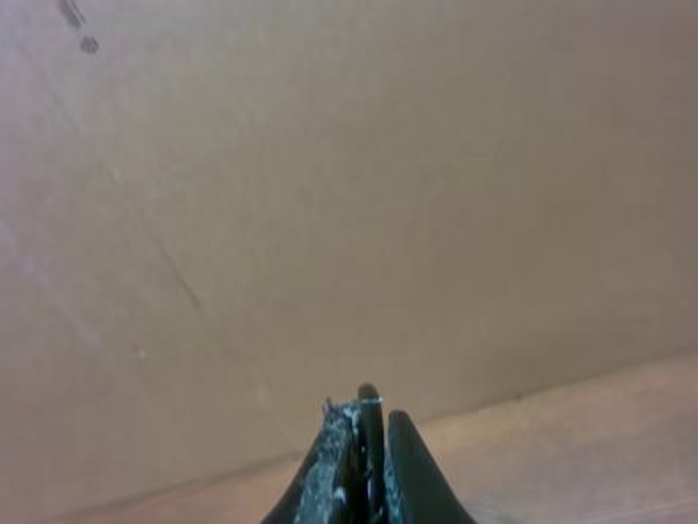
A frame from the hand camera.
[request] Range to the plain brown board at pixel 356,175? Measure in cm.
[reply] 44.5 centimeters
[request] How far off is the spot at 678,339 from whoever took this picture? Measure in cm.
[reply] 51.0 centimeters
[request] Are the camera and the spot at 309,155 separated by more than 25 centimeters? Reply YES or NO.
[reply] YES
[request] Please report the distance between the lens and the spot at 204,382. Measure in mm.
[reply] 580 millimeters
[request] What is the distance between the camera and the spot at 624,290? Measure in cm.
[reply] 48.5 centimeters
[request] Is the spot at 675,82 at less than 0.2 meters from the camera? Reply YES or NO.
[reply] NO
